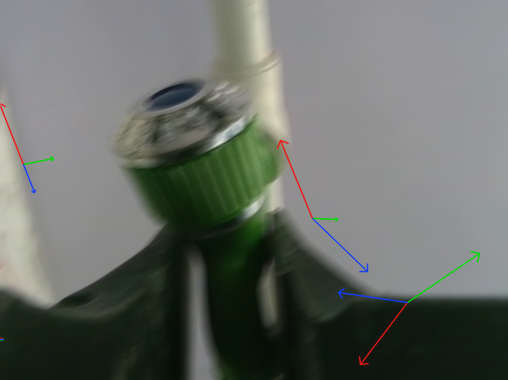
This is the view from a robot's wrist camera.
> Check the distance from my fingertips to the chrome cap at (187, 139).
About 6.1 centimeters
